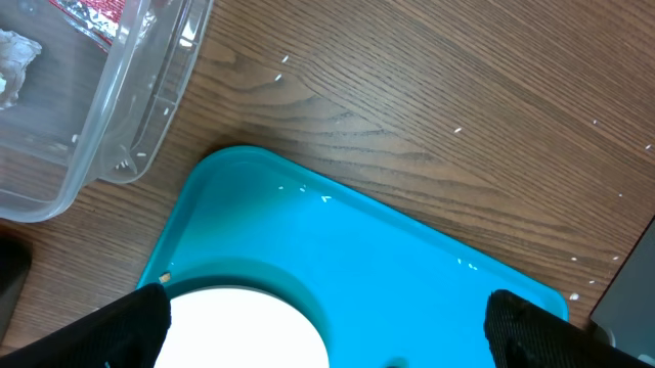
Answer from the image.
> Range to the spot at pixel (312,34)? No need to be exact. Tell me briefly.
Relative to the camera, the spot at pixel (312,34) sits at a depth of 257 mm.
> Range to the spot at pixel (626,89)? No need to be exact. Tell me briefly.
Relative to the camera, the spot at pixel (626,89) sits at a depth of 317 mm.
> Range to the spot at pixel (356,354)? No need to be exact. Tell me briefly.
Relative to the camera, the spot at pixel (356,354) sits at a depth of 332 mm.
